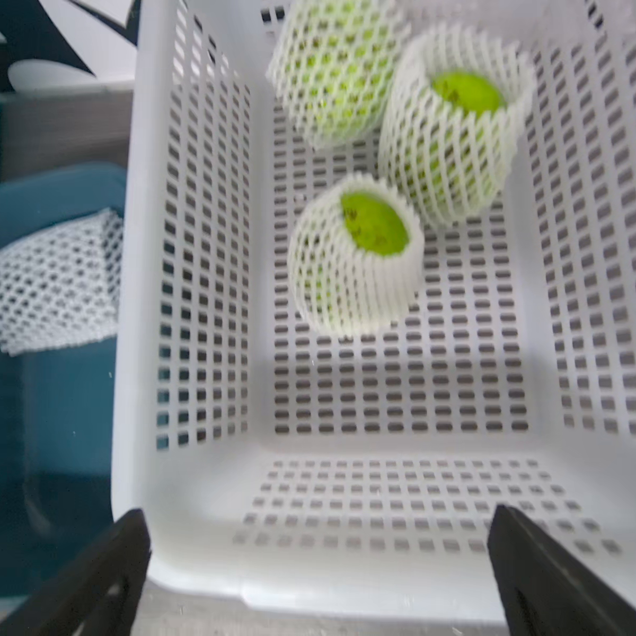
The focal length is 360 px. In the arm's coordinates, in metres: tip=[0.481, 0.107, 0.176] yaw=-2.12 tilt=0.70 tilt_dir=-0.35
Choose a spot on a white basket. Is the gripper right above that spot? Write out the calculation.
White basket: at (387, 577)
Going straight down, the gripper lands at: (365, 457)
Offset right in the image ≈ 0.013 m
Offset up in the image ≈ -0.032 m
Image right, in the arm's axes = (cos(yaw), sin(yaw)) = (cos(-2.12), sin(-2.12)) = (-0.522, -0.853)
Image up, in the arm's axes = (-sin(yaw), cos(yaw)) = (0.853, -0.522)
Move = offset right × image right + offset up × image up = 0.013 × (-0.522, -0.853) + (-0.032) × (0.853, -0.522) = (-0.034, 0.006) m
Goal = tip + move = (0.481, 0.107) + (-0.034, 0.006) = (0.447, 0.113) m
Length of the move = √((-0.034)² + 0.006²) = 0.035 m
Lined up (within 0.02 m)? 0.035 ≥ 0.02, so no
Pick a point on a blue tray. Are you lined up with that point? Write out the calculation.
Blue tray: at (3, 467)
Going straight down, the gripper lands at: (365, 457)
Offset right in the image ≈ -0.255 m
Offset up in the image ≈ -0.012 m
Image right, in the arm's axes = (cos(yaw), sin(yaw)) = (cos(-2.12), sin(-2.12)) = (-0.522, -0.853)
Image up, in the arm's axes = (-sin(yaw), cos(yaw)) = (0.853, -0.522)
Move = offset right × image right + offset up × image up = -0.255 × (-0.522, -0.853) + (-0.012) × (0.853, -0.522) = (0.123, 0.224) m
Goal = tip + move = (0.481, 0.107) + (0.123, 0.224) = (0.604, 0.331) m
Length of the move = √(0.123² + 0.224²) = 0.256 m
Lined up (within 0.02 m)? 0.256 ≥ 0.02, so no
